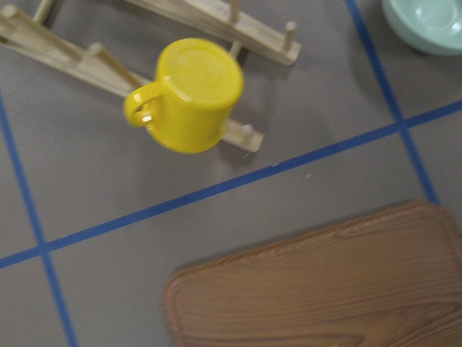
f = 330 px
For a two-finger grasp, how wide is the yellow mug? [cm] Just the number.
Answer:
6.1
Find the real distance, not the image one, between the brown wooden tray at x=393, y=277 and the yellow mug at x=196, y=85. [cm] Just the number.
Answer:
25.9
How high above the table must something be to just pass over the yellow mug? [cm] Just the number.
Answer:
12.2
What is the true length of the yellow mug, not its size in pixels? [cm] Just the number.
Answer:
9.2
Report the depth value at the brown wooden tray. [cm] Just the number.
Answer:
32.6
